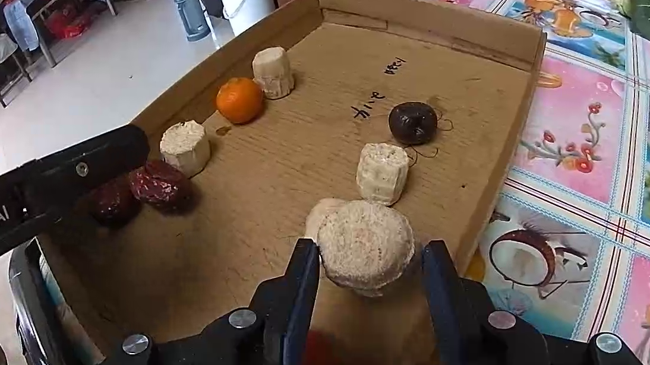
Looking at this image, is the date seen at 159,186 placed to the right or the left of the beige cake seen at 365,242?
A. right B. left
B. left
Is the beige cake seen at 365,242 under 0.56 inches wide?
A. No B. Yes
A. No
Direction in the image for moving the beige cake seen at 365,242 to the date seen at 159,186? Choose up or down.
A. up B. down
A. up
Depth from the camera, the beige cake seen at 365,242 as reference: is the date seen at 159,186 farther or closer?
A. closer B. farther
B. farther
